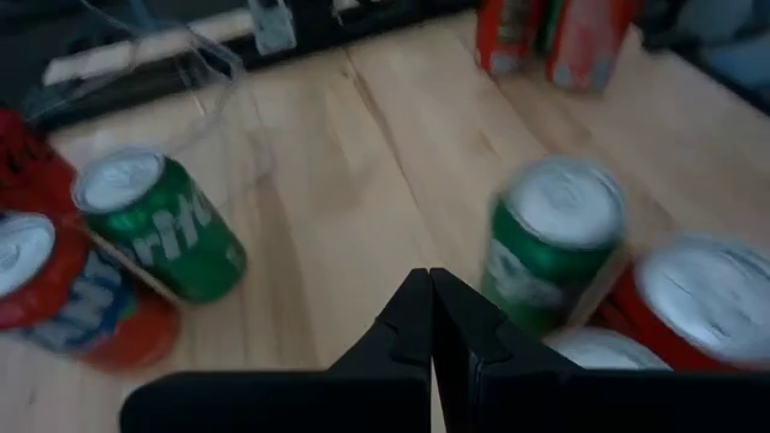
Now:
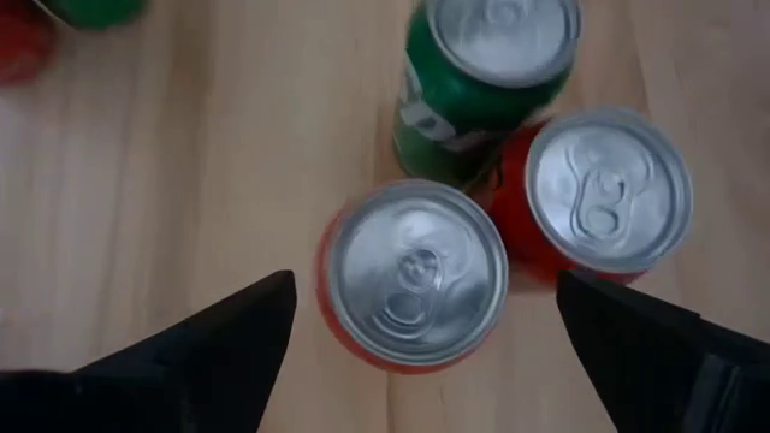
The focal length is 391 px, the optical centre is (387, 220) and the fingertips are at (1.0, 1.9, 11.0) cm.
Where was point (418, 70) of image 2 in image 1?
[514, 252]
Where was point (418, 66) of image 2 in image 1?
[513, 250]
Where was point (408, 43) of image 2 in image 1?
[496, 235]
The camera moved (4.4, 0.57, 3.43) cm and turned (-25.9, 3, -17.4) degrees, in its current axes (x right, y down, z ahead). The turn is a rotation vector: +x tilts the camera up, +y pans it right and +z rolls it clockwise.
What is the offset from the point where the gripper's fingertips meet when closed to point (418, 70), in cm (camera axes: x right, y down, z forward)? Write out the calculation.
In image 1: (514, 252)
Lens distortion: small
With the camera's turn undone = (514, 252) rotated by (25.9, -3, 17.4) degrees = (509, 108)
Parallax in x = 509 - 418 = 91 px
Pixels from centre = 509 - 387 = 122 px
Depth = (focal length * move right - pixels from centre * move ahead) / parallax = (391 * 4.4 - 122 * 3.43) / 91 = (1720.4 - 418.46) / 91 = 1301.94 / 91 = 14.3 cm
Right of the camera = (x - centre x) * depth / focal length = (418 - 387) * 14.3 / 391 = 1.1 cm
Down from the camera = (y - centre y) * depth / focal length = (70 - 220) * 14.3 / 391 = -5.5 cm
From the fingertips = (right, down, depth) - fingertips = (1.1, -5.5, 14.3) - (1.0, 1.9, 11.0) = (0.1, -7.4, 3.3) cm
Between the fingers? no
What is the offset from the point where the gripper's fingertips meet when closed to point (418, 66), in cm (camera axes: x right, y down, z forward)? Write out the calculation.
In image 1: (513, 250)
Lens distortion: small
With the camera's turn undone = (513, 250) rotated by (25.9, -3, 17.4) degrees = (509, 106)
Parallax in x = 509 - 418 = 91 px
Pixels from centre = 509 - 387 = 122 px
Depth = (focal length * move right - pixels from centre * move ahead) / parallax = (391 * 4.4 - 122 * 3.43) / 91 = (1720.4 - 418.46) / 91 = 1301.94 / 91 = 14.3 cm
Right of the camera = (x - centre x) * depth / focal length = (418 - 387) * 14.3 / 391 = 1.1 cm
Down from the camera = (y - centre y) * depth / focal length = (66 - 220) * 14.3 / 391 = -5.6 cm
From the fingertips = (right, down, depth) - fingertips = (1.1, -5.6, 14.3) - (1.0, 1.9, 11.0) = (0.1, -7.5, 3.3) cm
Between the fingers? no
